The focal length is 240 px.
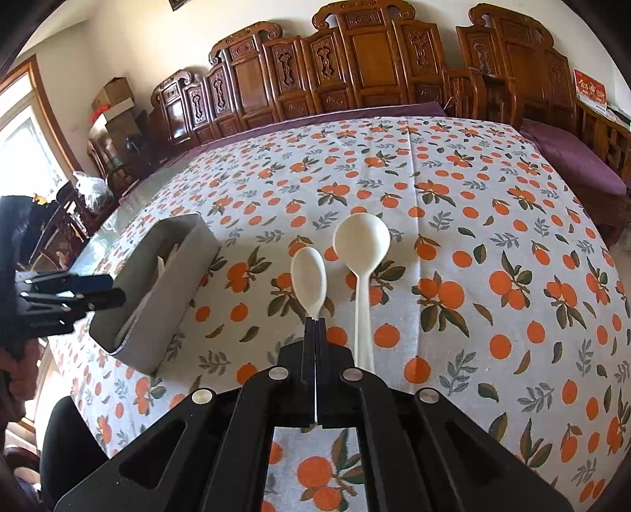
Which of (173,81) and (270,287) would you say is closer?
(270,287)

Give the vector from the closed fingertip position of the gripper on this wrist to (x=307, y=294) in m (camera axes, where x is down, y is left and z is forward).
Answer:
(-0.011, 0.007, 0.089)

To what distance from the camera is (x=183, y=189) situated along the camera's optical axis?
540mm

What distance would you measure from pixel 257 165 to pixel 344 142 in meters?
0.191

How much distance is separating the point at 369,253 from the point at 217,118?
1.592 meters

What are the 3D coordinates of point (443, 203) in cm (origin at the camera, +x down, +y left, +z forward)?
(-7.7, -15.9, 26.2)

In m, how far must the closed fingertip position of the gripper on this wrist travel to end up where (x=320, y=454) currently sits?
0.095

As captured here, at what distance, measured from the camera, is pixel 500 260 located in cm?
19.0

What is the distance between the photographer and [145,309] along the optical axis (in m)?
0.199

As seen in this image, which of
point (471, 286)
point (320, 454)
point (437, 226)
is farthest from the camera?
point (437, 226)

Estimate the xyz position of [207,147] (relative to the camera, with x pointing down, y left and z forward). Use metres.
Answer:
(-0.748, 0.676, 1.297)

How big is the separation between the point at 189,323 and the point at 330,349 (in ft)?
0.672

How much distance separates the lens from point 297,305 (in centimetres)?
22.3

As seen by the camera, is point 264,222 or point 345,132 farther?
point 345,132

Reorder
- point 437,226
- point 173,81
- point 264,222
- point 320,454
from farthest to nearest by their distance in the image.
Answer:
point 173,81 → point 264,222 → point 437,226 → point 320,454

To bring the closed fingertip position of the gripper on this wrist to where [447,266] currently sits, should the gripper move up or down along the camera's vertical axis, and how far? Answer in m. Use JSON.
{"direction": "up", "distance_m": 0.036}

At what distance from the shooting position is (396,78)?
86.5 centimetres

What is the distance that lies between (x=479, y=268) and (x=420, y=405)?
0.184 meters

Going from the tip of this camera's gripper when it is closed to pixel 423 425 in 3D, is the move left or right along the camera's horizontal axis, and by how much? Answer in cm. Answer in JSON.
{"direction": "right", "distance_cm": 3.1}

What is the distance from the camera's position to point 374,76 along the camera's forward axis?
894 mm

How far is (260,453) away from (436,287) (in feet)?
0.637

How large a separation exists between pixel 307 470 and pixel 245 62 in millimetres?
1647

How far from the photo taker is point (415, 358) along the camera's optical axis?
161 mm

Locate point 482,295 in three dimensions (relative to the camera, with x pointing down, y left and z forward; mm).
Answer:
(26, -147, 175)

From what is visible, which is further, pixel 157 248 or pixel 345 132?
pixel 345 132

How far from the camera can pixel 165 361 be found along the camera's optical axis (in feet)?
0.702

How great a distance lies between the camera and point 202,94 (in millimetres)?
1203
